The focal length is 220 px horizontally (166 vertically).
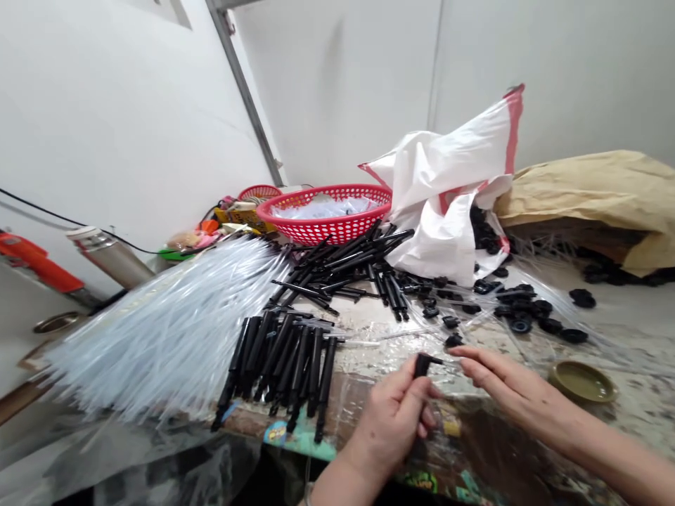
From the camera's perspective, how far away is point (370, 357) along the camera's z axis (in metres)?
0.344

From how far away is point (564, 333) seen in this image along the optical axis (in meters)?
0.331

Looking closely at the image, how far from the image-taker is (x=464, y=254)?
381 millimetres

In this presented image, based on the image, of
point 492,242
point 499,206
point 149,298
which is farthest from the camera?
point 499,206

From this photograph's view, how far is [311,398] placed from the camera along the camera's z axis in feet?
0.961

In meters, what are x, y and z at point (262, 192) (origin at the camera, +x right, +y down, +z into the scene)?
(-0.321, -0.346, 0.987)

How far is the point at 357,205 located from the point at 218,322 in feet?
1.906

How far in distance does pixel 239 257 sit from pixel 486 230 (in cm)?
62.2

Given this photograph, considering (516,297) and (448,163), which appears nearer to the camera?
(516,297)

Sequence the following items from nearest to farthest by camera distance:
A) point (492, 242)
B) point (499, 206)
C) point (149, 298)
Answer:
point (149, 298) → point (492, 242) → point (499, 206)

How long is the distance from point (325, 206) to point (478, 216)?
18.48 inches

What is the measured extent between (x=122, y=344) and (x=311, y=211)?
593 mm

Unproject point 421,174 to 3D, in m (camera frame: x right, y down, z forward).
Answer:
(0.191, -0.235, 0.502)

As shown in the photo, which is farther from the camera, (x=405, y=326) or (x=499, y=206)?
(x=499, y=206)

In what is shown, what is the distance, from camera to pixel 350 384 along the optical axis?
1.021 ft

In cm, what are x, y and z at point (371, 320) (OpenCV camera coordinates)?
(6.5, 16.6, 41.2)

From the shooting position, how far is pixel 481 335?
357 mm

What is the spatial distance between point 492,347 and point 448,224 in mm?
277

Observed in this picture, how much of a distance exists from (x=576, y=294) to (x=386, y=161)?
22.33 inches

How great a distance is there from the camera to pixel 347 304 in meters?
0.457

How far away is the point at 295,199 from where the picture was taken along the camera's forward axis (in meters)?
0.851

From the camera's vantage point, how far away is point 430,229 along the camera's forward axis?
428mm

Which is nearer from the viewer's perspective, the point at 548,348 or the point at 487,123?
the point at 548,348
